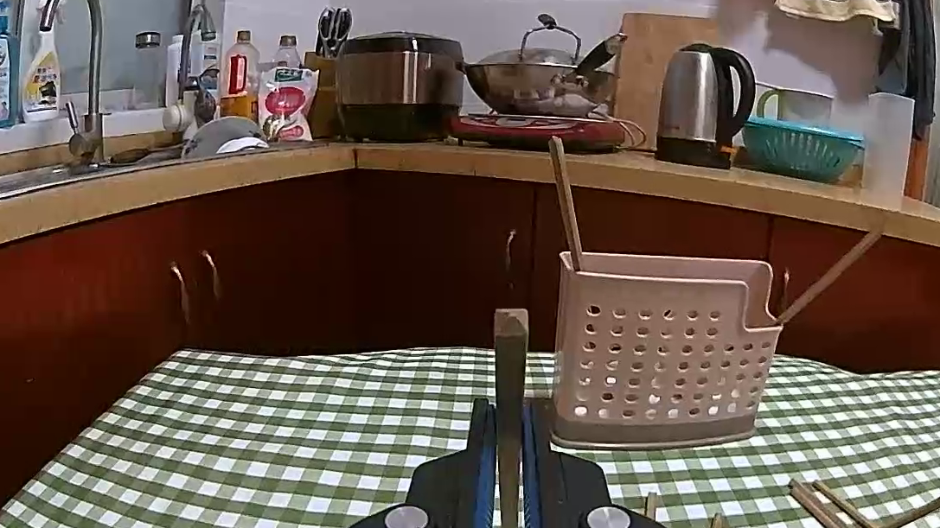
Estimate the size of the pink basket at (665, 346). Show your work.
Real size ≈ 15.5 cm
Edge pixels: (663, 444), (671, 257)
Apparent size = sqrt((671 - 663)^2 + (444 - 257)^2) = 187 px
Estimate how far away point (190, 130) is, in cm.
103.5
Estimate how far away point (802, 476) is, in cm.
36.9
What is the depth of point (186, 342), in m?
0.635
